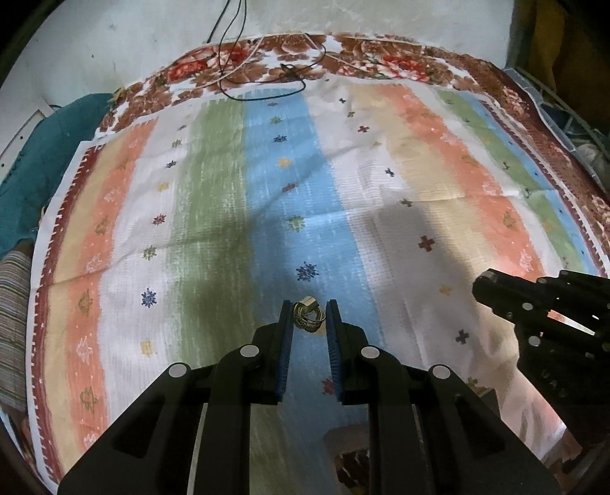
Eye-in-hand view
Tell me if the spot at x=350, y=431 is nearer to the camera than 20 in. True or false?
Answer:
True
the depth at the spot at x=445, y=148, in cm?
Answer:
About 34.9 cm
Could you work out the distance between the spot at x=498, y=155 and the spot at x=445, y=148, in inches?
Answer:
About 7.0 in
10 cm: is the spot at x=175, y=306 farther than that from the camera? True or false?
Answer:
True
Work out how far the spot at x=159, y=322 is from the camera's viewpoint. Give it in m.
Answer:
About 0.209 m
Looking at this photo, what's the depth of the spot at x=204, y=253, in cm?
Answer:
About 25.2 cm
